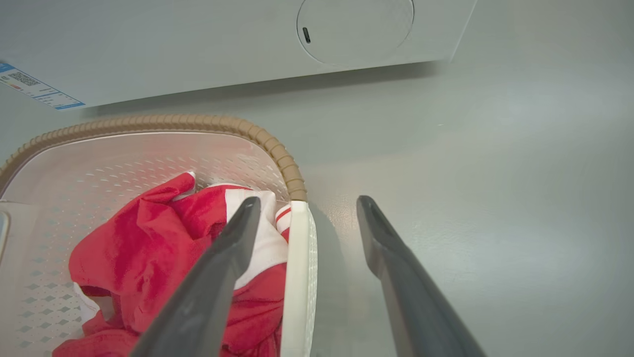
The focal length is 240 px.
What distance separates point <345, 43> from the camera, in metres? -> Close to 0.21 m.
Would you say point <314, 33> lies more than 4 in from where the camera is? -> yes
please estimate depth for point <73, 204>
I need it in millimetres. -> Close to 249 mm.
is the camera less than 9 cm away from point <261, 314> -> no
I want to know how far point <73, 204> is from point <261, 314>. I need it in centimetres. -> Roughly 24 cm.
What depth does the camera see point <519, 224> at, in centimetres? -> Roughly 24 cm from the viewpoint.
